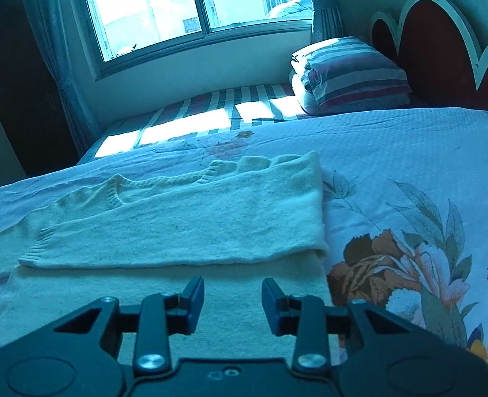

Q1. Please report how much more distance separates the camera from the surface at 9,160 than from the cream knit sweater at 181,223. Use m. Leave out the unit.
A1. 1.609

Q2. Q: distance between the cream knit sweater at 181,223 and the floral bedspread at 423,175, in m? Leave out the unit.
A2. 0.285

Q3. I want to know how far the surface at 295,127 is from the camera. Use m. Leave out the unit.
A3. 0.428

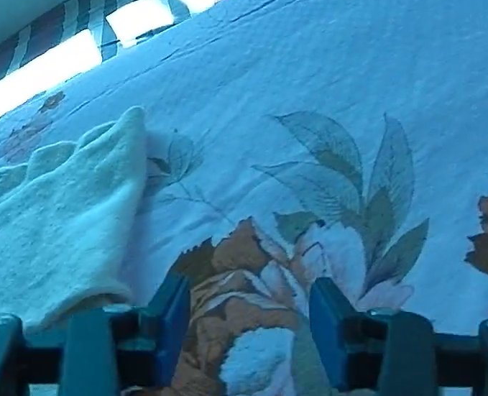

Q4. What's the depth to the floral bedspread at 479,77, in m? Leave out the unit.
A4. 0.266

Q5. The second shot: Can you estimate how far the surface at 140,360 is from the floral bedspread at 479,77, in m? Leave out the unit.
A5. 0.245

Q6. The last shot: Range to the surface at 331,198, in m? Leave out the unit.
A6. 0.252

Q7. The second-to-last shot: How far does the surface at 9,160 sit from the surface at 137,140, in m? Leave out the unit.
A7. 1.757

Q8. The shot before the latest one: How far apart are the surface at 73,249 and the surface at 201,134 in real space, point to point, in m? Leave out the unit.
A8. 1.018

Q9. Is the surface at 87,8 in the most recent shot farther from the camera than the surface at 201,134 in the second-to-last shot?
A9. yes

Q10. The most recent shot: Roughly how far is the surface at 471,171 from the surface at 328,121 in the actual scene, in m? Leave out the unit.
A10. 0.090

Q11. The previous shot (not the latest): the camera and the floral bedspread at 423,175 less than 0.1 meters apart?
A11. no

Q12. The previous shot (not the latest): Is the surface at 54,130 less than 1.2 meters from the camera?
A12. no

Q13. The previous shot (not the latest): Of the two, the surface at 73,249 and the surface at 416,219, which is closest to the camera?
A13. surface at 416,219

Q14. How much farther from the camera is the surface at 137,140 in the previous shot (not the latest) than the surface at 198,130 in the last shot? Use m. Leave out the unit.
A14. 1.032

